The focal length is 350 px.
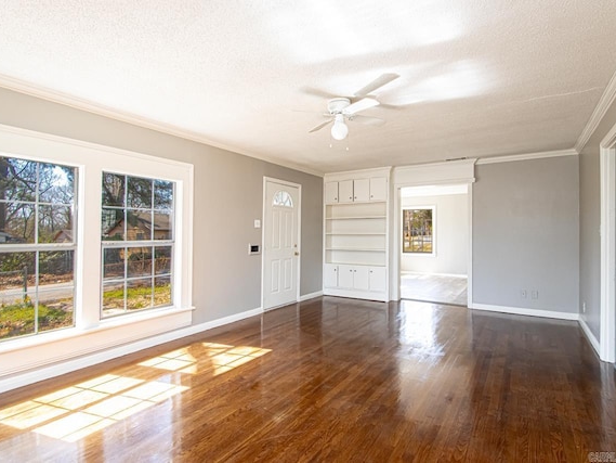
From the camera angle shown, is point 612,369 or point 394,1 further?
point 612,369

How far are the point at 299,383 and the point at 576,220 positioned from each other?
4.74 metres

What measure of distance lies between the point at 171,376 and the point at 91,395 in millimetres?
609

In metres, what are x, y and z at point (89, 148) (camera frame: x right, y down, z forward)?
(-2.08, -0.79, 3.25)

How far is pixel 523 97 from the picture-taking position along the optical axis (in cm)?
315

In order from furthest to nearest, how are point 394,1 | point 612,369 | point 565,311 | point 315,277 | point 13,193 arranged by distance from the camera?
point 315,277 → point 565,311 → point 612,369 → point 13,193 → point 394,1

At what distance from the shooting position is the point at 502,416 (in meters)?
2.46

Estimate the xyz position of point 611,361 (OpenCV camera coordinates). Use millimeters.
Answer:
(2953, 1268, 3517)

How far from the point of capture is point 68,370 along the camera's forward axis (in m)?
3.10

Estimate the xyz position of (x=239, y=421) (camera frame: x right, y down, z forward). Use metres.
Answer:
(-0.46, 1.28, 2.35)

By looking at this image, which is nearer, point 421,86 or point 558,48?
point 558,48

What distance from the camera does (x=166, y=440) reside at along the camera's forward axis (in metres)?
2.10

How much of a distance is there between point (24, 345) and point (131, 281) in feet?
3.61

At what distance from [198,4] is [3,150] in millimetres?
2075

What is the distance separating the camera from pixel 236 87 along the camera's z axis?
2894 millimetres

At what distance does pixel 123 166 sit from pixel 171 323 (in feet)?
6.03

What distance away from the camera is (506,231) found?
5620 millimetres

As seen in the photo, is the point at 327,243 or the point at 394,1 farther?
the point at 327,243

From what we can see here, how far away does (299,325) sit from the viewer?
4.74 meters

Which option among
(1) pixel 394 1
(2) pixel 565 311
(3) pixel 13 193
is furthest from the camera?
(2) pixel 565 311

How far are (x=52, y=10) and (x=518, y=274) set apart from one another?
6210mm

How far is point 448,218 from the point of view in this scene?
1048 centimetres

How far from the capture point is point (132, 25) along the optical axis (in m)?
2.03
